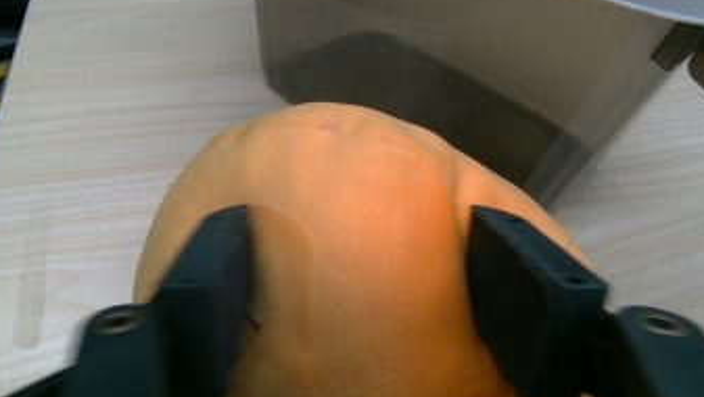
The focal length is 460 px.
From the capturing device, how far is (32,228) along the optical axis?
198mm

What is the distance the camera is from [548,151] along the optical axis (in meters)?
0.190

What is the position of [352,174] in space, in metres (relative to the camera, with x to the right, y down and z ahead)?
(0.000, -0.005, 0.095)

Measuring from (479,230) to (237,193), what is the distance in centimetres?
5.3

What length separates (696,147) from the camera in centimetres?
31.5

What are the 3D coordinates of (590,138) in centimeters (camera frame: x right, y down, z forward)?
(9.2, -2.3, 18.4)

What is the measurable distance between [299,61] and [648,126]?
244mm

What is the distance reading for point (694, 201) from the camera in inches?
10.85

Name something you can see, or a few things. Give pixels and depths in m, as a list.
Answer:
- beanbag [349, 283]: 0.085 m

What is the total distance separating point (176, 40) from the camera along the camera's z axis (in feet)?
1.060

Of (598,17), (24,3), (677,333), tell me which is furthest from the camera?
(24,3)

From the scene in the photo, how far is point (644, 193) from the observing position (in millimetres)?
274

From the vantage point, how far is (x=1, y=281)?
0.179 meters

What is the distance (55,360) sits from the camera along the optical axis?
0.526ft

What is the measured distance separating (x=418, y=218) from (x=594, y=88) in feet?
0.365

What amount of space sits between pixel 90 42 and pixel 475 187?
1.007ft

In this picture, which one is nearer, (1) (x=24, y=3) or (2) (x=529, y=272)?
(2) (x=529, y=272)

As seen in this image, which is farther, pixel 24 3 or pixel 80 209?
pixel 24 3
